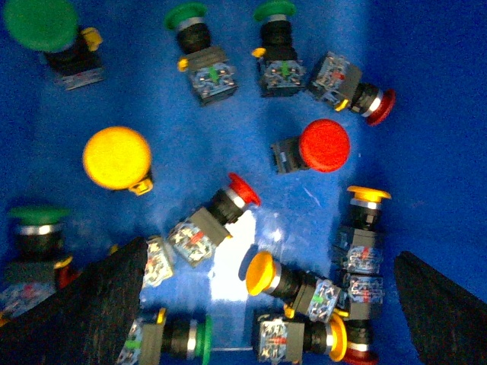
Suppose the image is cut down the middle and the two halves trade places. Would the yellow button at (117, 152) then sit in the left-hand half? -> no
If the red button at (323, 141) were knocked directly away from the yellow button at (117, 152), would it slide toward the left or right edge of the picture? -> right
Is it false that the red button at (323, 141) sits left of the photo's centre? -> yes
